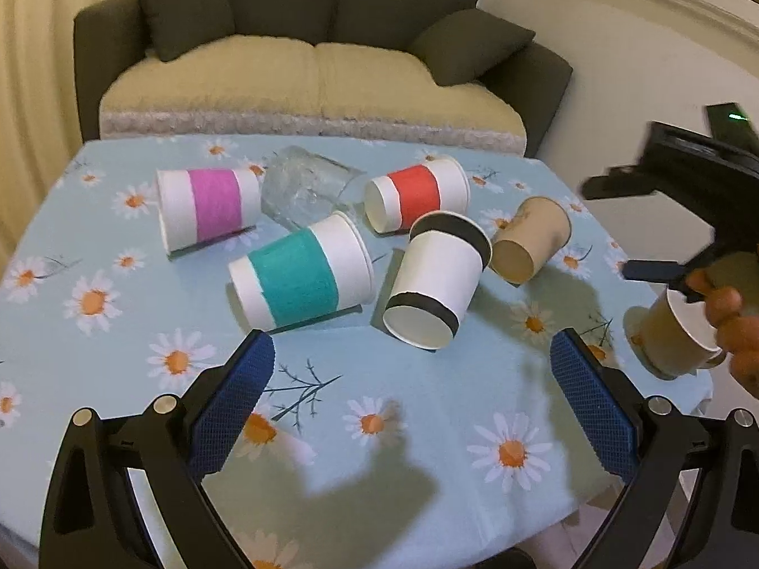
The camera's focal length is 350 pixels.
(1) What would you say the width of the teal-banded cup at pixel x=315, y=272 is?
Solution: Approximately 6.0 centimeters
(2) Any idea how wide the brown cup at pixel x=538, y=229 is?
Solution: Approximately 5.5 centimeters
(3) How far is the tan mug at pixel x=675, y=338 from me, looking through this camera?
Solution: Approximately 26.3 centimeters
